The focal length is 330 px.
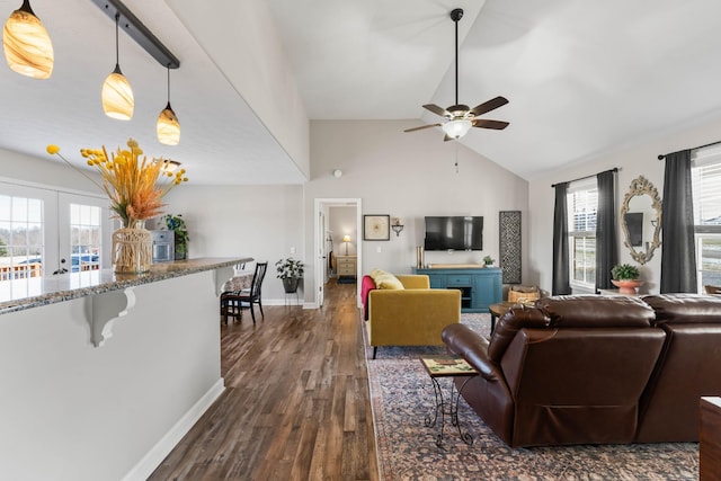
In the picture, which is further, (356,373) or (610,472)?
(356,373)

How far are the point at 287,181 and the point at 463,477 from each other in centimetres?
539

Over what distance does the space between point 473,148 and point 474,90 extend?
188cm

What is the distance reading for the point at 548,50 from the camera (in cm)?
338

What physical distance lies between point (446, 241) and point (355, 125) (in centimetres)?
285

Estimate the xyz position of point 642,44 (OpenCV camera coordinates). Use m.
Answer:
(2.44, -1.69, 2.86)

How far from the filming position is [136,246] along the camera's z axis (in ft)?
5.64

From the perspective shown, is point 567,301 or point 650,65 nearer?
point 567,301

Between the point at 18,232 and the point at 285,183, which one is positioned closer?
the point at 18,232

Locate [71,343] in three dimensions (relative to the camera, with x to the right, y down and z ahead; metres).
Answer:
(-1.29, 0.46, 1.48)

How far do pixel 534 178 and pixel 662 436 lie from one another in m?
5.09

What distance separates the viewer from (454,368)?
2.17m

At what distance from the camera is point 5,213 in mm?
3631

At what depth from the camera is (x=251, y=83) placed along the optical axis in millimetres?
2652

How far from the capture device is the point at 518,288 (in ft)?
20.2

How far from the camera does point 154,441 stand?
6.73 feet

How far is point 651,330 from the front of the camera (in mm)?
1823

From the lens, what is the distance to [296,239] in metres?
6.65

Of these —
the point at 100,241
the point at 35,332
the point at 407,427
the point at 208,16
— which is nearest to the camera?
the point at 35,332

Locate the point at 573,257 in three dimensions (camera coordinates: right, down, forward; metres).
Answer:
(3.54, 0.28, 5.49)

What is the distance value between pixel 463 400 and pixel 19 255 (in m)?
5.04

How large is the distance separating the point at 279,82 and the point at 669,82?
3.85m

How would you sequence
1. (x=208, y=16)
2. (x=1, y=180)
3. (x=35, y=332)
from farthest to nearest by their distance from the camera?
(x=1, y=180)
(x=208, y=16)
(x=35, y=332)
